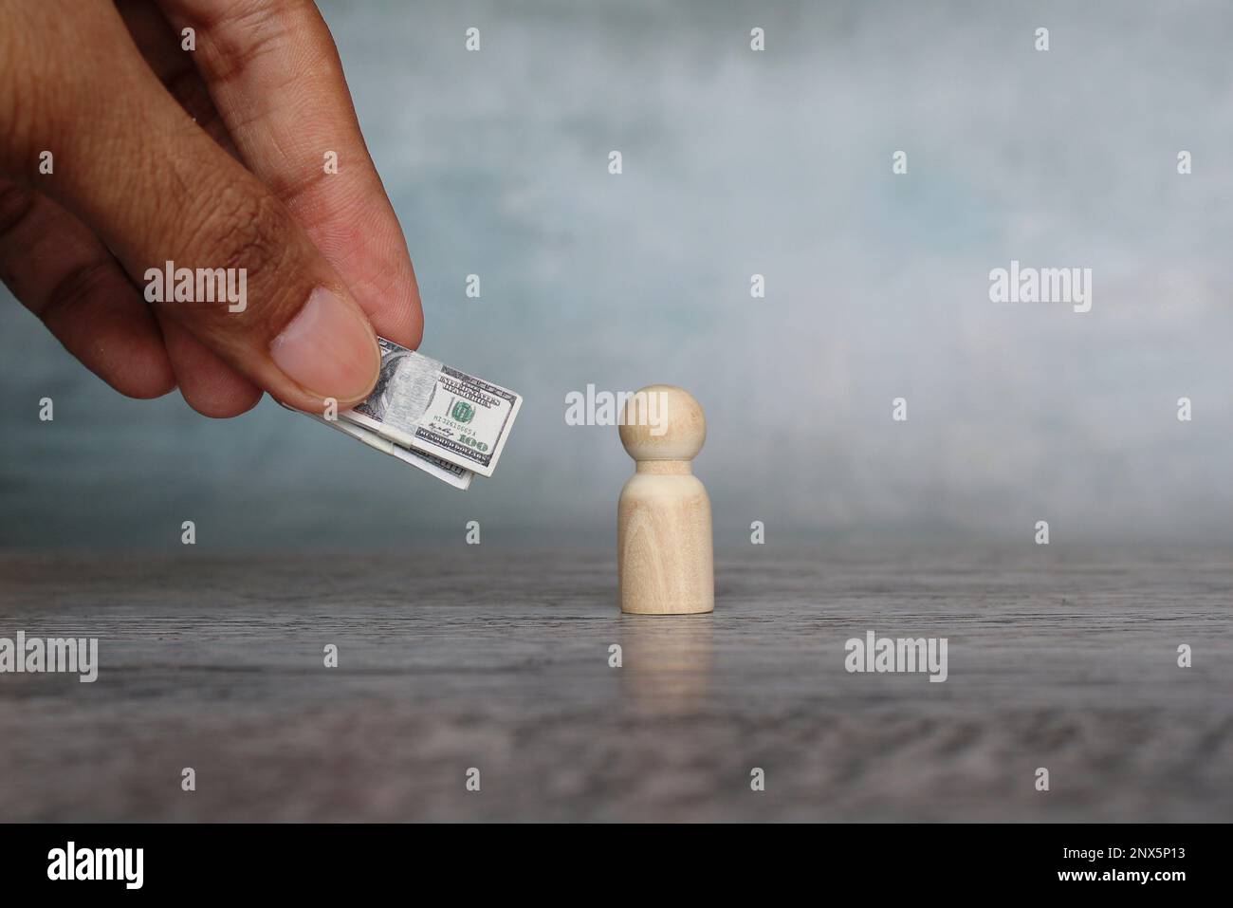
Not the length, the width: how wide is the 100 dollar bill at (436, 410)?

Probably around 13 millimetres.

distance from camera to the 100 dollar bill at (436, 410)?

Somewhere near 270 millimetres.

